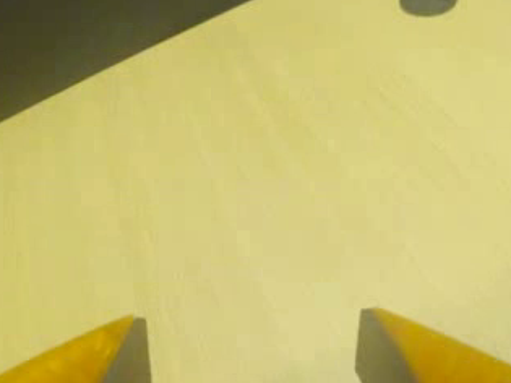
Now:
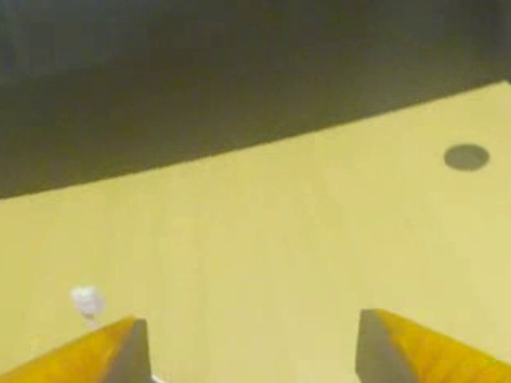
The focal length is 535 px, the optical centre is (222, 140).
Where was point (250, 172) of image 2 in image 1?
[166, 74]
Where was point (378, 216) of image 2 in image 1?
[344, 93]
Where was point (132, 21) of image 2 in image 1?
out of view
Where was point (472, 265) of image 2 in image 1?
[491, 133]
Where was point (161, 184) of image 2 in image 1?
[63, 112]
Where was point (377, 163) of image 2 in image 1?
[320, 31]
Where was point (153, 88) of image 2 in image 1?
out of view
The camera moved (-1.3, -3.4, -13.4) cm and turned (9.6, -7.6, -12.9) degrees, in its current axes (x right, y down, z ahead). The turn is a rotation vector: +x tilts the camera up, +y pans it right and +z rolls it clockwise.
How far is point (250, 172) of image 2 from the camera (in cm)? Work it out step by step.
Match in image 1: (166, 74)
Lens distortion: too large to triangulate
Depth ~ 67.0 cm
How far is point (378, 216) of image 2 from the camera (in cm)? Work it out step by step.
Match in image 1: (344, 93)
Lens distortion: too large to triangulate
Depth ~ 52.0 cm
